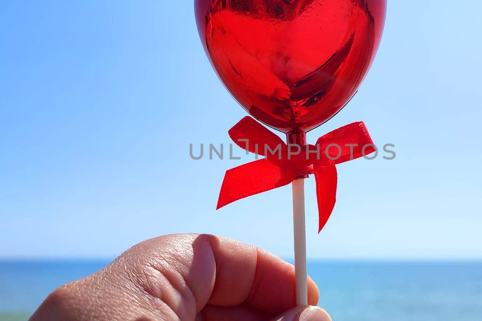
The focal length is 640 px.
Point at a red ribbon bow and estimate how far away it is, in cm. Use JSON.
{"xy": [292, 162], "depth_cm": 19.8}
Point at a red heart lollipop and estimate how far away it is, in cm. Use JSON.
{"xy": [292, 25], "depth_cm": 18.8}
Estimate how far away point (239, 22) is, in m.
0.190
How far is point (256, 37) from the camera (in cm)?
19.0
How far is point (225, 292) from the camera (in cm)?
23.0
